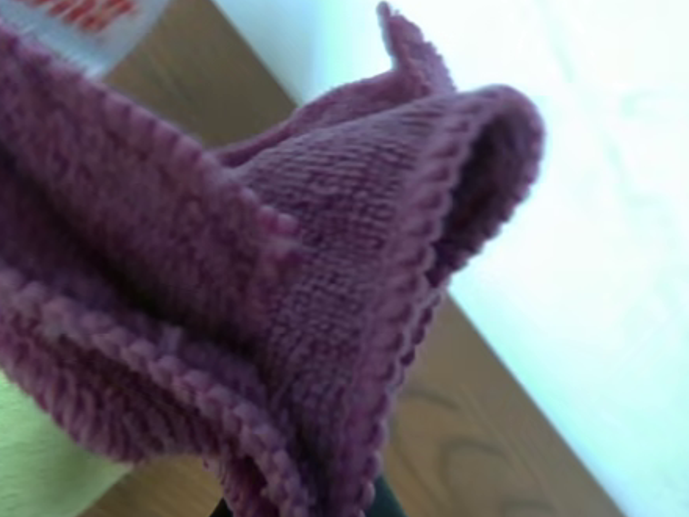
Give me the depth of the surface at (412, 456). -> 15.2 inches
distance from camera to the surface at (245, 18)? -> 11.8 inches
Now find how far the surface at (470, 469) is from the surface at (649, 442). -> 9.3 inches
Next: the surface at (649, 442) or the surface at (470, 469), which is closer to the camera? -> the surface at (470, 469)
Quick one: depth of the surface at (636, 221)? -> 14.2 inches
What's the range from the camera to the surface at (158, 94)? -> 10.3 inches
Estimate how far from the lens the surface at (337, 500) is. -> 2.6 inches
